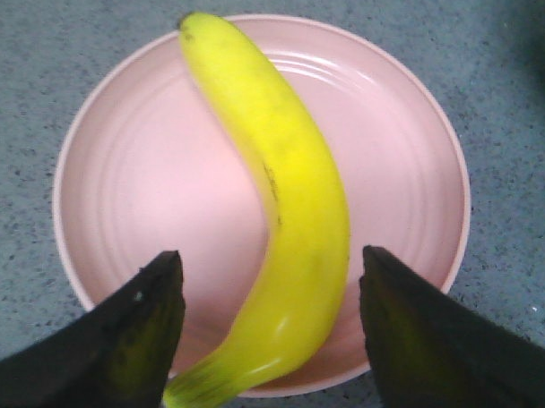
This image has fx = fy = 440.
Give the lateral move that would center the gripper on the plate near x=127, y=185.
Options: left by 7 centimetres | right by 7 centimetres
left by 7 centimetres
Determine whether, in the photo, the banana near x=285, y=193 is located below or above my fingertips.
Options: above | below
above
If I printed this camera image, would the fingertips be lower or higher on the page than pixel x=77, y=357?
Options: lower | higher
higher
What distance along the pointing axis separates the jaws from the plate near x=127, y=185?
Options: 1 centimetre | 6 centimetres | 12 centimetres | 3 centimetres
12 centimetres
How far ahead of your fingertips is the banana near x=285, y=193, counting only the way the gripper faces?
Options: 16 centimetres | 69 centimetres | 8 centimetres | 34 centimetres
8 centimetres
